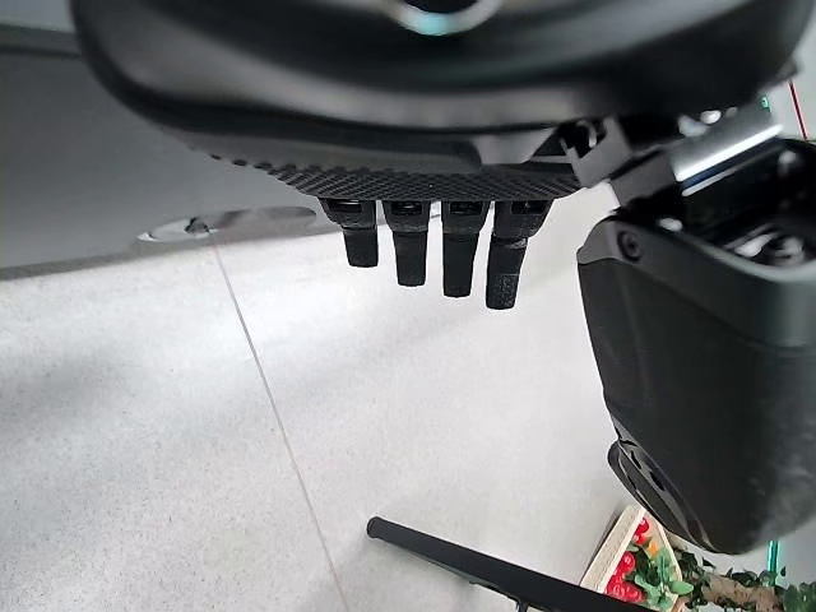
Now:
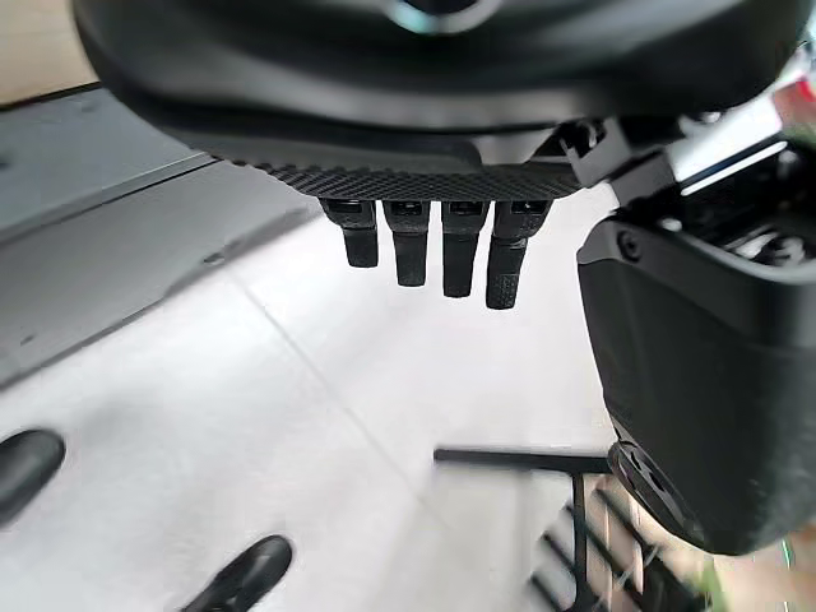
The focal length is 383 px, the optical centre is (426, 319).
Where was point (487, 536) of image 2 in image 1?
out of view
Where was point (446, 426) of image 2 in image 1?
[393, 497]
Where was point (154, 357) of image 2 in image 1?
[90, 312]
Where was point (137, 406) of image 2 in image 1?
[45, 358]
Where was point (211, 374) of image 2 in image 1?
[145, 351]
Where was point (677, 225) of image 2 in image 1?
on the gripper
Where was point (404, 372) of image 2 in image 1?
[365, 420]
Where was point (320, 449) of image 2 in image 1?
[237, 478]
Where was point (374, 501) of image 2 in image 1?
[277, 563]
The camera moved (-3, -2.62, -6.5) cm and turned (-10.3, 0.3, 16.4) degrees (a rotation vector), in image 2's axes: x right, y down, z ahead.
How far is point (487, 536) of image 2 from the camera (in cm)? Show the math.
In image 1: out of view, so can't triangulate
Depth ≈ 76.4 cm
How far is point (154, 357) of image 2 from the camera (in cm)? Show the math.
In image 1: (90, 312)
Lens distortion: small
With the camera's turn undone = (90, 312) rotated by (10.3, -0.3, -16.4) degrees = (89, 340)
Parallax in x = 89 − 154 = -65 px
Pixels from centre = 89 − 426 = -337 px
Depth = (focal length × move right − pixels from centre × move ahead) ÷ parallax = (383 × (-3) − (-337) × (-6.5)) ÷ (-65) = (-1149 − 2190.5) ÷ (-65) = -3339.5 ÷ (-65) = 51.4 cm
